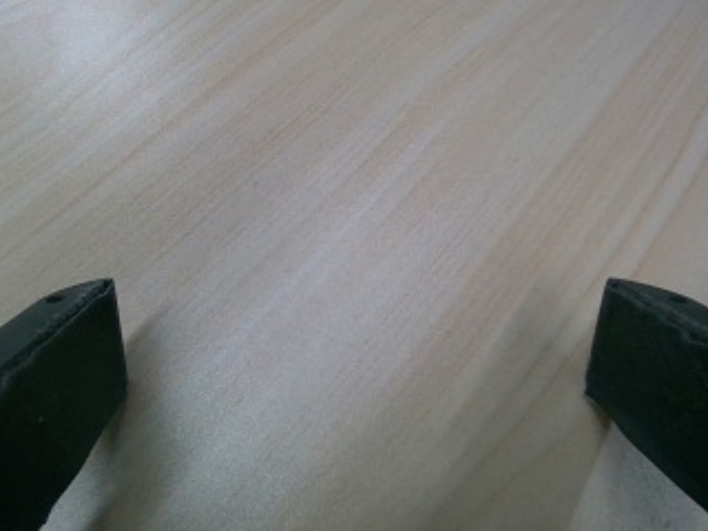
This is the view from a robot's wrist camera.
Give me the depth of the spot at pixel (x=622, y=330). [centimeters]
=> about 8.3 cm
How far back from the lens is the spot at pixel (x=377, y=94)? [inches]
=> about 5.5 in
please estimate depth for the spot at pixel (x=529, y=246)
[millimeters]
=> about 120 mm
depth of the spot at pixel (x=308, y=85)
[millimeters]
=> about 138 mm
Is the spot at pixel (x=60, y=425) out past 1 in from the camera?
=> yep
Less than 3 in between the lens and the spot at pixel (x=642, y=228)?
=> nope
